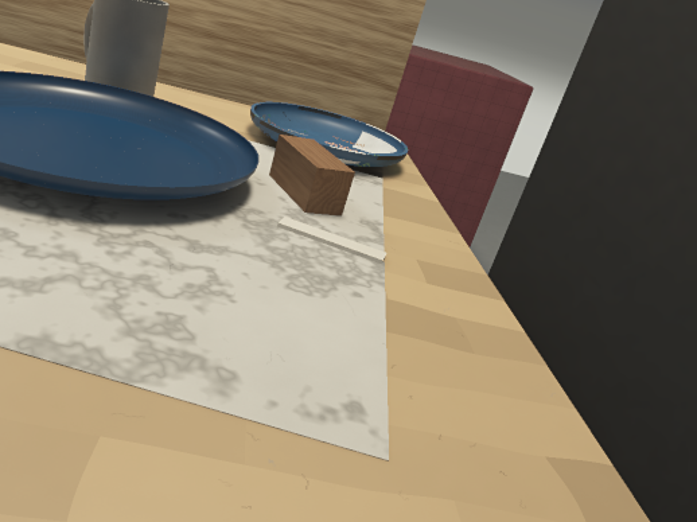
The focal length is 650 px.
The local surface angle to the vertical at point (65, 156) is 90 deg.
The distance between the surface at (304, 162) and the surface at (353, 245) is 0.092 metres.
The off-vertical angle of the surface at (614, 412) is 0 deg.
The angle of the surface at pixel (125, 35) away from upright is 0 deg.
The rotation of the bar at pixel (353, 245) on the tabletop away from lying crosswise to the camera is 13 deg.
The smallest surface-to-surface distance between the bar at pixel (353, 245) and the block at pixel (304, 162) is 0.032 metres.
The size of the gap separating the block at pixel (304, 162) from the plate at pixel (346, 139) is 0.053 metres.
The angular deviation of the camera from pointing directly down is 68 deg.
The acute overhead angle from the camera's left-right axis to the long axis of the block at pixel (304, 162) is 63 deg.
